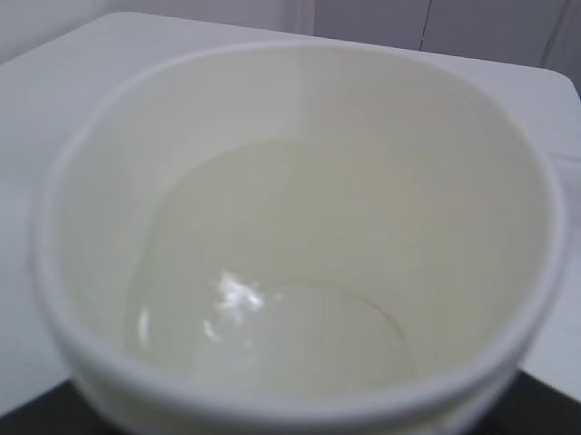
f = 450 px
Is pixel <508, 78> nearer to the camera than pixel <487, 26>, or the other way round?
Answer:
pixel <508, 78>
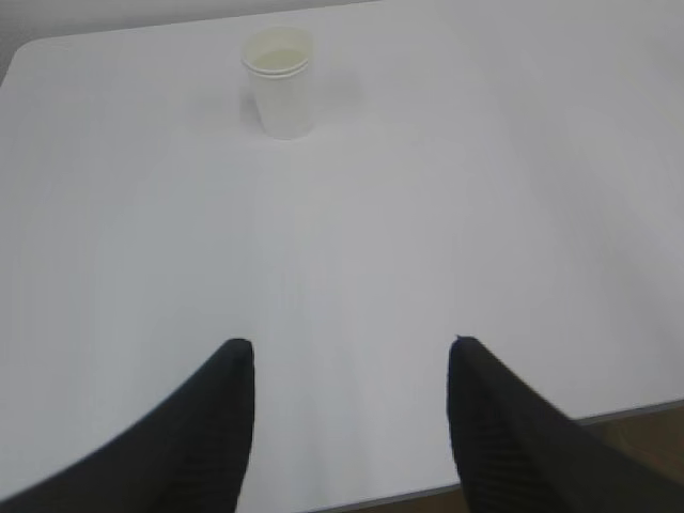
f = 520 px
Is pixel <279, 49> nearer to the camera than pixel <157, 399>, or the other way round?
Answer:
pixel <157, 399>
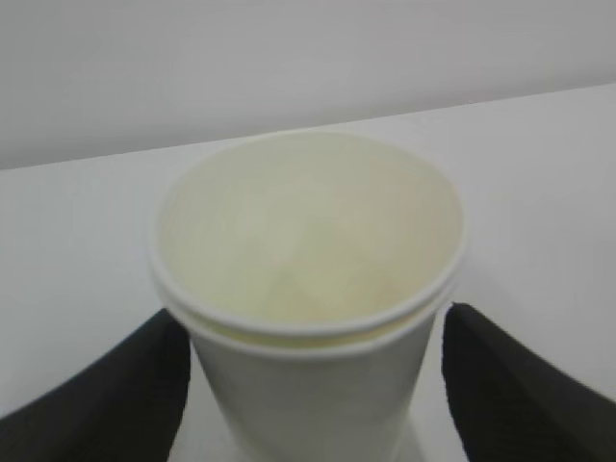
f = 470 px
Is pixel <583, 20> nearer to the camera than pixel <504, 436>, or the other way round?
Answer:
pixel <504, 436>
